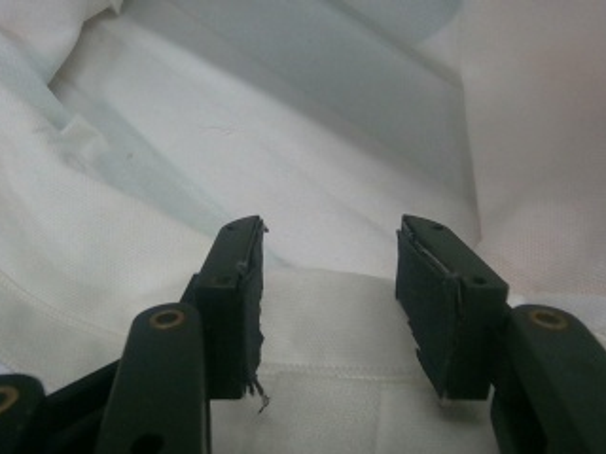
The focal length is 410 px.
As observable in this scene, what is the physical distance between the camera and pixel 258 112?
184 mm

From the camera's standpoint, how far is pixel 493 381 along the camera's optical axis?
7.3 cm

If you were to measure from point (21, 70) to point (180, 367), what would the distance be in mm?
166

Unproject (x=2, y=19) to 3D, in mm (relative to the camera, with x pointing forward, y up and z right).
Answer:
(169, 87, -125)

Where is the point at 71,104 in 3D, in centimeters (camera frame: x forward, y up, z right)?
(18.2, 5.5, -10.4)

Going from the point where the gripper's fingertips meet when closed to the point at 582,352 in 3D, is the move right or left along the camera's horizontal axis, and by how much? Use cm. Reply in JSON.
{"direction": "right", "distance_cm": 3.3}

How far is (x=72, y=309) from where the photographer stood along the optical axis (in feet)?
0.372

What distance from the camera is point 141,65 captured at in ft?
0.647

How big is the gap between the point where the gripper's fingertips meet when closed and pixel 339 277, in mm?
31

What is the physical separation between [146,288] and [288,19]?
0.518ft

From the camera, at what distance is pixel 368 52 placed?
193 millimetres

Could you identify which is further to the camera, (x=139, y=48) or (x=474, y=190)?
(x=139, y=48)

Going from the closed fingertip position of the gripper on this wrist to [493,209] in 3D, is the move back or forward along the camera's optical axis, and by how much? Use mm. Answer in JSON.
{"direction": "forward", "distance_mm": 35}

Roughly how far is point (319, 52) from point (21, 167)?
0.135m

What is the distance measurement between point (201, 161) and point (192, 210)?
2.4 cm

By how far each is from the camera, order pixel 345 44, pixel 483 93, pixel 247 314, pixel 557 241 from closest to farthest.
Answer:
pixel 247 314 → pixel 557 241 → pixel 483 93 → pixel 345 44

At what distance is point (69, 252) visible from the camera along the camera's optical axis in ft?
0.427

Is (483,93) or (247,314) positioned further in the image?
(483,93)

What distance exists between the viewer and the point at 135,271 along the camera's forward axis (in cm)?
12.7

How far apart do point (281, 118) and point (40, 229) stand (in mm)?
103

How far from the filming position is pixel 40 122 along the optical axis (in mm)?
148

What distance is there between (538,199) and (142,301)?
0.124m

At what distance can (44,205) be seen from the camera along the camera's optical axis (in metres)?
0.134

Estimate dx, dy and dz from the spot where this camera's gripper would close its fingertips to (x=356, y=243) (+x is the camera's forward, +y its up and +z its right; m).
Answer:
(0.043, 0.000, 0.013)

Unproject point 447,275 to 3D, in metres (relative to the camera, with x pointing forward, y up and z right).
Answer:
(0.075, -0.009, 0.026)

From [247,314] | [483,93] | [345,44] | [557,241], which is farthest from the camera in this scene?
[345,44]

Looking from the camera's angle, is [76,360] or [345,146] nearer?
[76,360]
